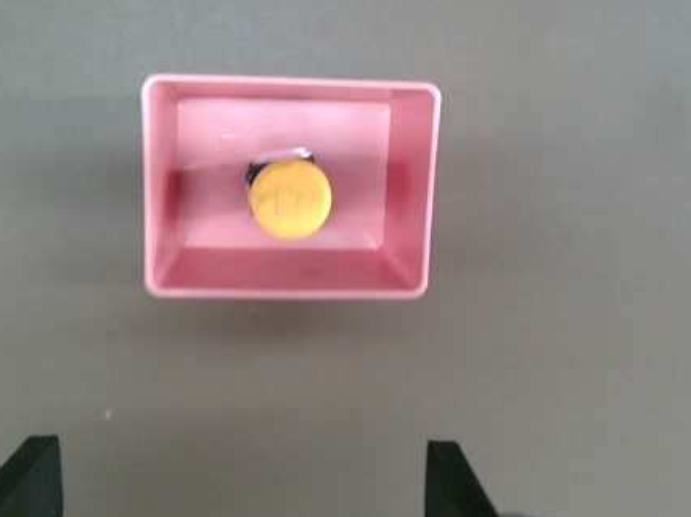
<question>how far away is the pink bin near (410, 188) from the camera in this shot</question>
<answer>343 millimeters.</answer>
<question>Give me the depth of point (288, 265).</question>
<answer>360 millimeters.</answer>
